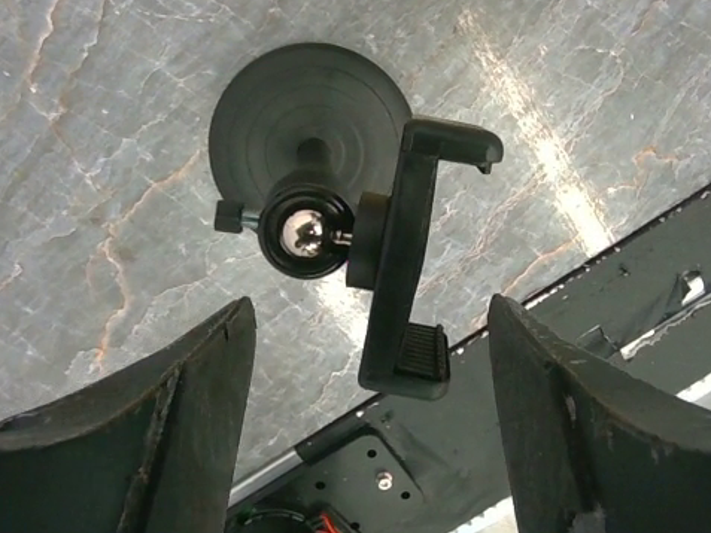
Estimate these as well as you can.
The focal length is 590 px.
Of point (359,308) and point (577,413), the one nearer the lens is point (577,413).
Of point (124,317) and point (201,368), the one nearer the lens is point (201,368).
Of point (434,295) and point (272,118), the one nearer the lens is point (272,118).
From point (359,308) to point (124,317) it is 14cm.
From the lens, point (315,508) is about 39cm away.
